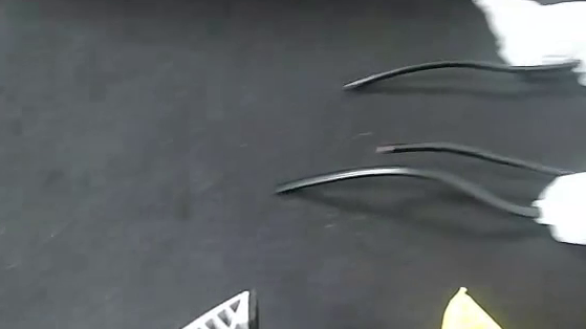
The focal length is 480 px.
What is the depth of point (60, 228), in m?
0.216
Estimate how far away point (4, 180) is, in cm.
22.8
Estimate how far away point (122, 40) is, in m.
0.276
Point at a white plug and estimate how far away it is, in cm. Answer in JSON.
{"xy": [584, 207], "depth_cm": 21.2}
